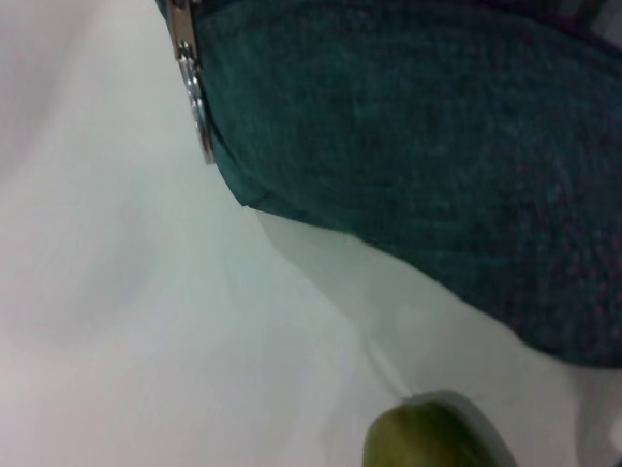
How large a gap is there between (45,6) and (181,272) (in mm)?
139

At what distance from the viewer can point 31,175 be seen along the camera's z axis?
25.8 cm

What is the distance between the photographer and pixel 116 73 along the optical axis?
0.887ft

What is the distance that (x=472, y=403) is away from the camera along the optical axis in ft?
0.702

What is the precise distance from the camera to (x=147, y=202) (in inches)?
9.79

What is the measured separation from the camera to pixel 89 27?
279 millimetres

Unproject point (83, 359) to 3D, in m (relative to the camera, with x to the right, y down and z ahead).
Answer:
(-0.082, 0.045, 0.235)

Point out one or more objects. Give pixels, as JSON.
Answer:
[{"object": "cucumber", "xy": [432, 442]}]

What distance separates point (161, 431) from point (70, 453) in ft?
0.108

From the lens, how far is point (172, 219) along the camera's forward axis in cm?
24.5

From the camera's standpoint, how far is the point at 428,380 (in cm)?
21.7

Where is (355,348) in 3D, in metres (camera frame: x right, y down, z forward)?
(0.015, 0.039, 0.223)

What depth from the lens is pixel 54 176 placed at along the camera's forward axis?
0.843 ft

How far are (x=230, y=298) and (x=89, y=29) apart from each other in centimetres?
13.6

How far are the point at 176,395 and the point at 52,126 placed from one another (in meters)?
0.122
